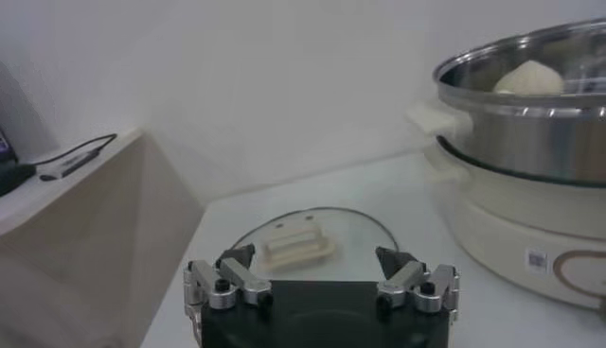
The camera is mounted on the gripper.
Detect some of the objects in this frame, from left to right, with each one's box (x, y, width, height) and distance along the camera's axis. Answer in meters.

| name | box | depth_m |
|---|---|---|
| glass pot lid | [234, 207, 165, 74] | 0.436 |
| white electric cooker | [408, 100, 198, 210] | 0.285 |
| metal steamer pot | [434, 18, 172, 169] | 0.239 |

